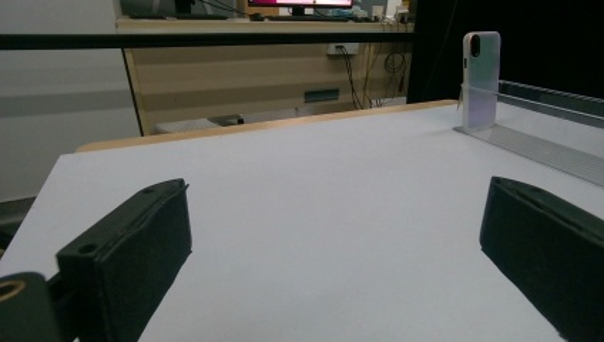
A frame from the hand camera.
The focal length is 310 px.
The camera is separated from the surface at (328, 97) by 1715 mm.
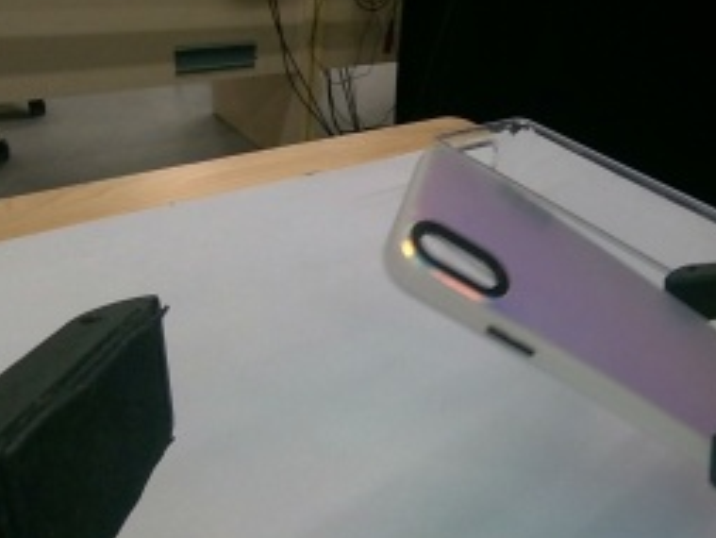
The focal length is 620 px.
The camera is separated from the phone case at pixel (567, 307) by 188 mm.
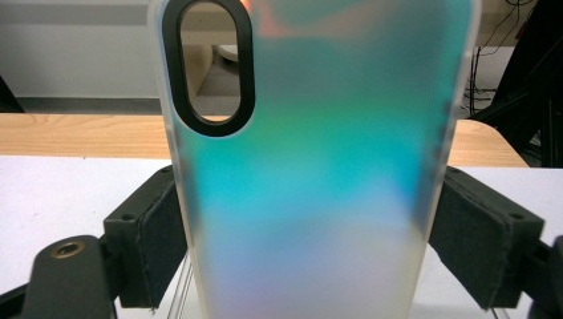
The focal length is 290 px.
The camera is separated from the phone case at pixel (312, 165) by 70 mm.
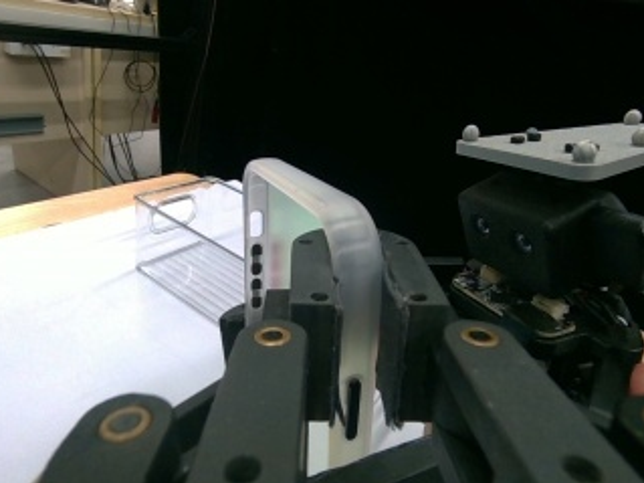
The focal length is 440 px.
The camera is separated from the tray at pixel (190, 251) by 441 mm.
